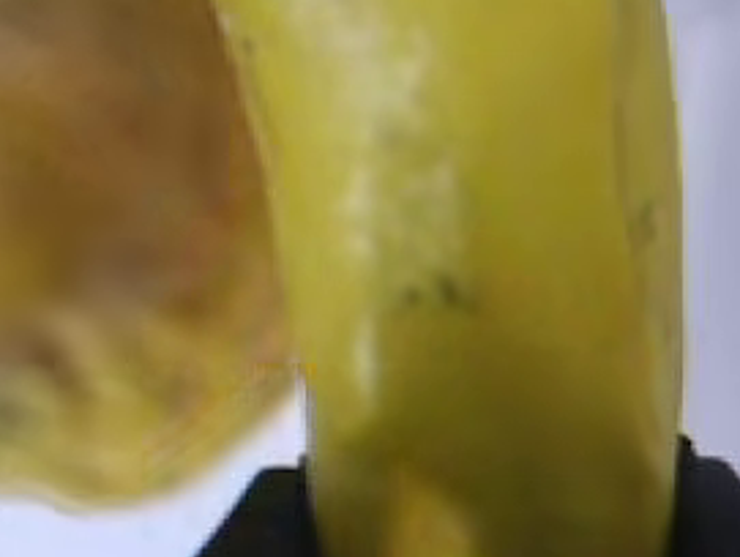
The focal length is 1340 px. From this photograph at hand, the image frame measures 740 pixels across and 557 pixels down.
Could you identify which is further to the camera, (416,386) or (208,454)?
(208,454)

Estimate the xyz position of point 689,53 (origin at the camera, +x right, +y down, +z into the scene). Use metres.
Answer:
(0.045, -0.032, 0.185)

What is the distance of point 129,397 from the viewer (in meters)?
0.143

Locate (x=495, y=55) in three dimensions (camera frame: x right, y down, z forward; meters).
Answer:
(0.008, -0.014, 0.086)

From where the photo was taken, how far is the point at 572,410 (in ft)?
0.312

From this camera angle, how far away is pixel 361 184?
0.299ft

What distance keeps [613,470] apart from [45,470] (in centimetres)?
7.3

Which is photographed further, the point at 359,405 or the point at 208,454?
the point at 208,454

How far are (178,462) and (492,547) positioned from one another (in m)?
0.060

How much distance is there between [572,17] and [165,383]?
73 millimetres

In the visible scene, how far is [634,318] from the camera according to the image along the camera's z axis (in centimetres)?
9.5

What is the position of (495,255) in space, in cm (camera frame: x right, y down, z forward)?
(0.9, -0.2, 9.1)

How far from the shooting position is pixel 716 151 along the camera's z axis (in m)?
0.188

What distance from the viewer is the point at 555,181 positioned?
8.9 centimetres

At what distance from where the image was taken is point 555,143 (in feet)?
0.291

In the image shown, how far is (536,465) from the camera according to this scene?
0.317ft

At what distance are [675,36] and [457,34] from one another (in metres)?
0.107

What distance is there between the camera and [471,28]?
0.086 meters

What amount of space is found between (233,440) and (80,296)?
28mm

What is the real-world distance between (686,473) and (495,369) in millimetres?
25
